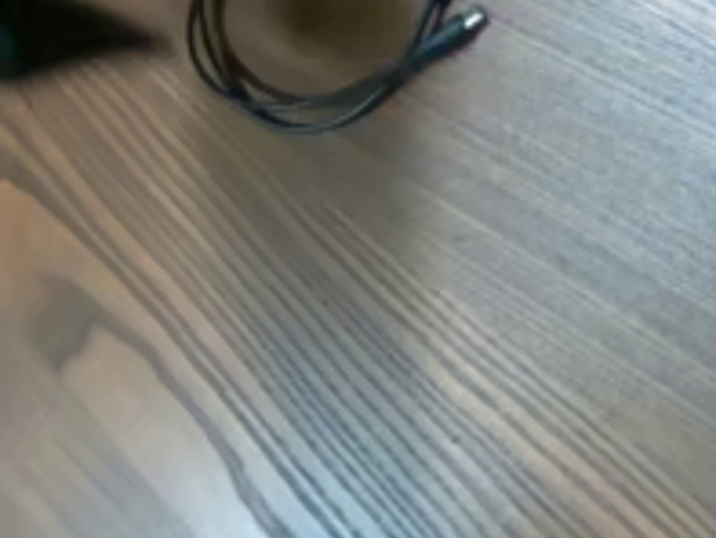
measured depth of point 677,154: 392 millimetres
point 492,485 distance to camera: 415 millimetres
Euclidean distance point 576,296 to point 492,485: 73 millimetres
sensor-to-point 543,318 distance: 413 millimetres
point 459,136 depth (from camera): 446 millimetres
3D distance between point 543,318 and point 677,154: 71 millimetres
point 336,496 distance from viewpoint: 456 millimetres
point 365,209 to point 459,136 straight line: 49 millimetres
